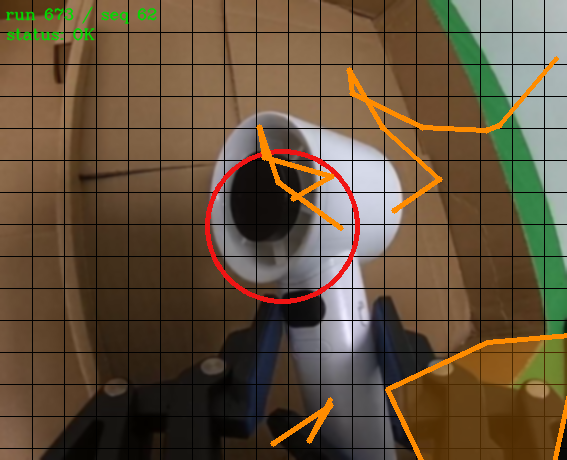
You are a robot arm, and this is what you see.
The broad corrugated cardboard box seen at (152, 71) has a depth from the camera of 16.5 cm.
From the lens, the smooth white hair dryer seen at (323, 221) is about 9.4 cm away.
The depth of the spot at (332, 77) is 22.9 cm.
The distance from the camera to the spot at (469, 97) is 20.3 cm.
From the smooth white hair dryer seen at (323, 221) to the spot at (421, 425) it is 6.1 cm.
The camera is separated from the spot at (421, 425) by 6.1 cm.
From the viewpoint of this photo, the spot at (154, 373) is 13.0 cm away.
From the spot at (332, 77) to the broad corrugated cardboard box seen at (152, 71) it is 13.3 cm.
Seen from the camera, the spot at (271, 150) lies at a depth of 11.2 cm.
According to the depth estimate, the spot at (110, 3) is 15.8 cm from the camera.
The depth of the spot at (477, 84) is 41.1 cm.
